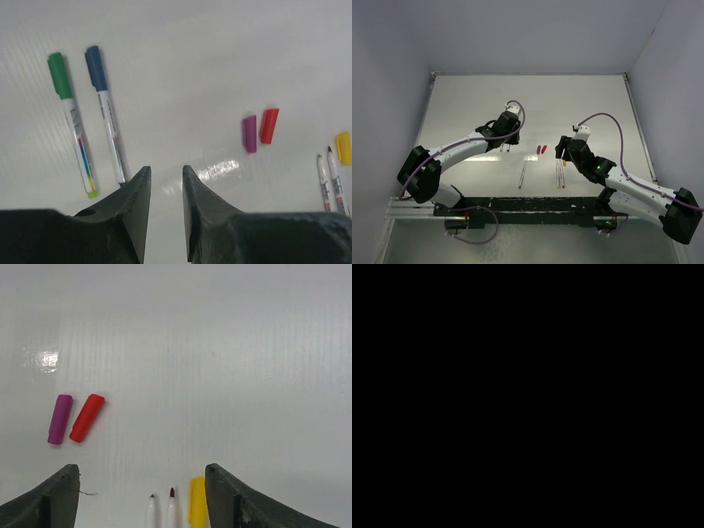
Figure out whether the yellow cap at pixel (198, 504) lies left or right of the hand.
right
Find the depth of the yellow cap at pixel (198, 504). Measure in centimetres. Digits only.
22.4
